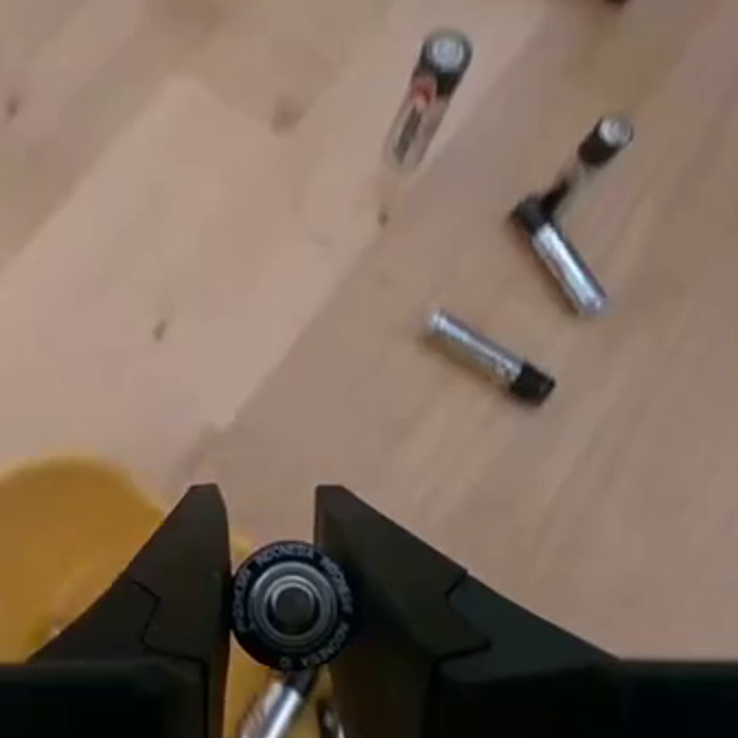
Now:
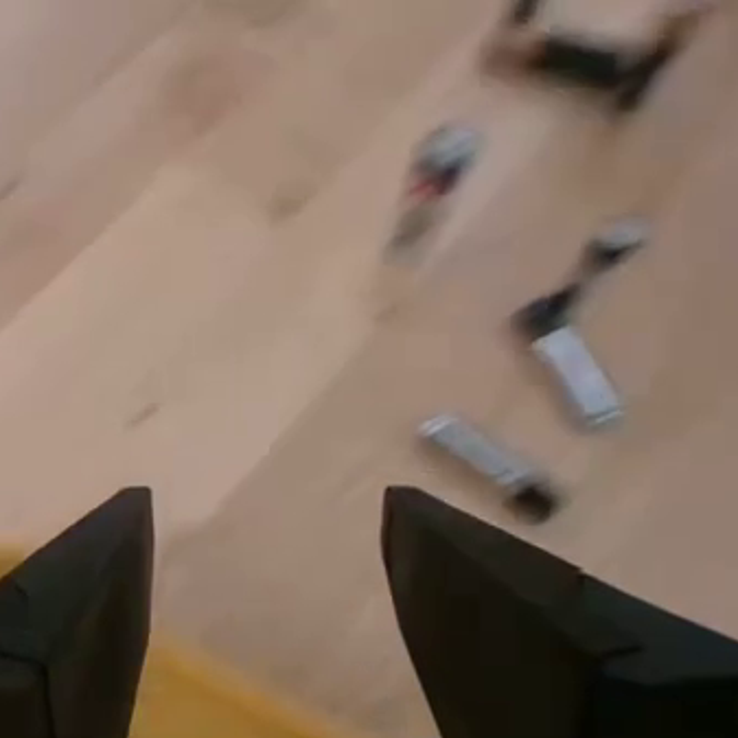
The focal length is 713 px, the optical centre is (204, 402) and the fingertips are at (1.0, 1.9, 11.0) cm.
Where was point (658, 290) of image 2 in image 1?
[648, 184]
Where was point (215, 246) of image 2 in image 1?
[221, 158]
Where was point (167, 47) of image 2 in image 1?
out of view
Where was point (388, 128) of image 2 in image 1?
[383, 29]
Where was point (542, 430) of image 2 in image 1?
[529, 324]
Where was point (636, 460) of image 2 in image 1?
[622, 345]
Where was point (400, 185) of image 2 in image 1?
[407, 88]
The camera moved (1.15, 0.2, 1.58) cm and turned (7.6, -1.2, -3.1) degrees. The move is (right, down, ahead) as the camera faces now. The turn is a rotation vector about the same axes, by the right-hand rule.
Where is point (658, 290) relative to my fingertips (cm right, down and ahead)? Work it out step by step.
Match in image 1: (648, 184)
Lens distortion: small, but the point shifts too little to triangulate reliably
Depth ≈ 23.2 cm
Right of the camera = (x − centre x) × depth ÷ focal length = (658 − 204) × 23.2 ÷ 713 = 14.8 cm
Down from the camera = (y − centre y) × depth ÷ focal length = (290 − 402) × 23.2 ÷ 713 = -3.6 cm
From the fingertips = (right, down, depth) − fingertips = (14.8, -3.6, 23.2) − (1.0, 1.9, 11.0) = (13.8, -5.5, 12.2) cm
Between the fingers? no
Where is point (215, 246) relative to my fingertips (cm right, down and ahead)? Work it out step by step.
Match in image 1: (221, 158)
Lens distortion: small
With the camera's turn undone = (221, 158) rotated by (-7.6, 1.2, 3.1) degrees = (245, 261)
Parallax in x = 245 − 215 = 30 px
Pixels from centre = 245 − 204 = 41 px
Depth = (focal length × move right − pixels from centre × move ahead) ÷ parallax = (713 × 1.15 − 41 × 1.58) ÷ 30 = (819.95 − 64.78) ÷ 30 = 755.17 ÷ 30 = 25.2 cm
Right of the camera = (x − centre x) × depth ÷ focal length = (215 − 204) × 25.2 ÷ 713 = 0.4 cm
Down from the camera = (y − centre y) × depth ÷ focal length = (246 − 402) × 25.2 ÷ 713 = -5.5 cm
From the fingertips = (right, down, depth) − fingertips = (0.4, -5.5, 25.2) − (1.0, 1.9, 11.0) = (-0.6, -7.4, 14.2) cm
Between the fingers? no
